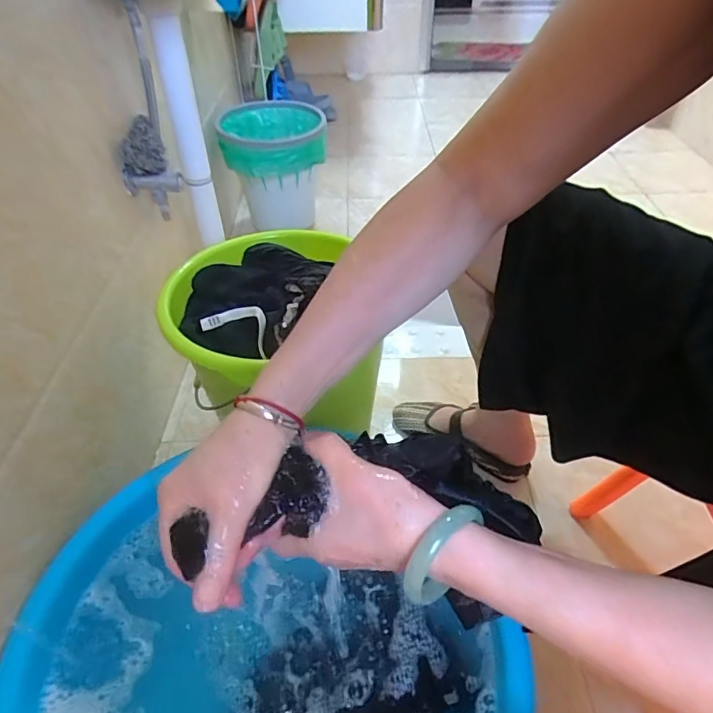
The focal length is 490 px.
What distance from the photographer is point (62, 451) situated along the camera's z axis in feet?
1.92

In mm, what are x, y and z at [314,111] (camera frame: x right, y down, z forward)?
(-109, -640, 1310)

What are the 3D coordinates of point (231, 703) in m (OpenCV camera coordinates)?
(-0.120, 0.335, 0.466)

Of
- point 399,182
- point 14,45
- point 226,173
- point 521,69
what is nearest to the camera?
point 521,69

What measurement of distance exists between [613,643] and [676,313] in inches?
11.81

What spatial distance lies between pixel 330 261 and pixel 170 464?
371 mm

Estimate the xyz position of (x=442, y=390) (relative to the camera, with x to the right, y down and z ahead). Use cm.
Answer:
(16.7, 6.6, 94.6)

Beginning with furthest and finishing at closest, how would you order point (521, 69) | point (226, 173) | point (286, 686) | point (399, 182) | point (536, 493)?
point (399, 182), point (226, 173), point (536, 493), point (286, 686), point (521, 69)

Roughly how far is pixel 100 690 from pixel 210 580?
321 mm

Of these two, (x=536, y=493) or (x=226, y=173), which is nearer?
(x=536, y=493)

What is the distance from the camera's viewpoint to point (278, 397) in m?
0.32

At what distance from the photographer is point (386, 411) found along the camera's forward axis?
907mm

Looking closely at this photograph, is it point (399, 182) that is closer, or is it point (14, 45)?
point (14, 45)

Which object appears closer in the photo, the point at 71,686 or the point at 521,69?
the point at 521,69

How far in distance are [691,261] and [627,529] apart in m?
0.49

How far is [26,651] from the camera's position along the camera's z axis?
474 mm

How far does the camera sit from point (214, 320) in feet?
2.07

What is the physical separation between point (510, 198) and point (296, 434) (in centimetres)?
22.0

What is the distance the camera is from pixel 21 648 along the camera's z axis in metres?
0.47

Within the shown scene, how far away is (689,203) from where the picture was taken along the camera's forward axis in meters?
1.41

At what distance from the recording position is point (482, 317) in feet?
1.96

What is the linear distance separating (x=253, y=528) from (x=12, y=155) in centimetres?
47.8

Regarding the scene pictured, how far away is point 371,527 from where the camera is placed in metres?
0.29
